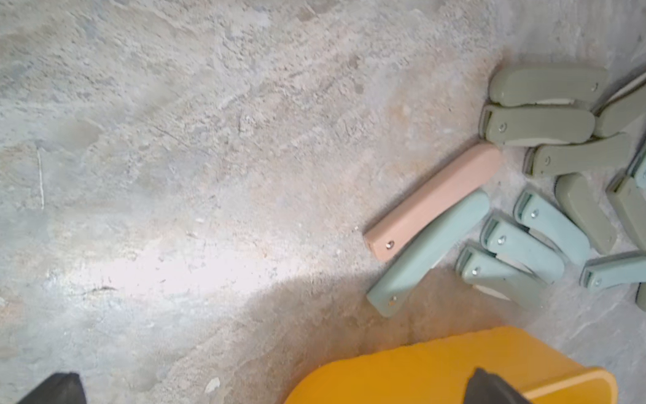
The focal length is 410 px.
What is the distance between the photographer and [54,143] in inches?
5.78

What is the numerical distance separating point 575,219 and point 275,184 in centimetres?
24.3

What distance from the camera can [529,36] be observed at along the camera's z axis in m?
0.250

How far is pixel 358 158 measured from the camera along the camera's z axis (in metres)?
0.221

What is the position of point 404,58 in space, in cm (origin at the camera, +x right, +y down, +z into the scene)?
(4.1, -7.0, 21.2)

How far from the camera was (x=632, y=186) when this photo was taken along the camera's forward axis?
0.354 m

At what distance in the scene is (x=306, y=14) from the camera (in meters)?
0.177

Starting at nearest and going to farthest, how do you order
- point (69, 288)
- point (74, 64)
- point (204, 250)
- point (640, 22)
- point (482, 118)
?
point (74, 64) → point (69, 288) → point (204, 250) → point (482, 118) → point (640, 22)

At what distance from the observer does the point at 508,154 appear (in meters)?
0.279

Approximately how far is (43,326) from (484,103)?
0.828 ft

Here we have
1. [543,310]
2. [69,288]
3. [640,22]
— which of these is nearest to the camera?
[69,288]

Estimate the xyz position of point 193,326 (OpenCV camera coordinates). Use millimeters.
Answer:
(-66, 57, 207)

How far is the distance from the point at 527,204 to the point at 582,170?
0.053 meters

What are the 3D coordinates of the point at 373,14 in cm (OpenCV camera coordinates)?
(2.3, -8.5, 19.4)

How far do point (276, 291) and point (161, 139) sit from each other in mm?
100

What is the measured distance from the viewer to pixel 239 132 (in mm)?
183

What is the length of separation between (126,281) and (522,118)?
238 mm

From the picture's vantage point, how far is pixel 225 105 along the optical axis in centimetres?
17.5

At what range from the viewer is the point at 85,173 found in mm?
156

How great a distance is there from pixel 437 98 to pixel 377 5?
64 mm

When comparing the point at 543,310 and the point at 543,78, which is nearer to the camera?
the point at 543,78

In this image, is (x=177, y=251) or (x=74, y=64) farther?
(x=177, y=251)

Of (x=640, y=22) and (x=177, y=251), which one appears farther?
(x=640, y=22)
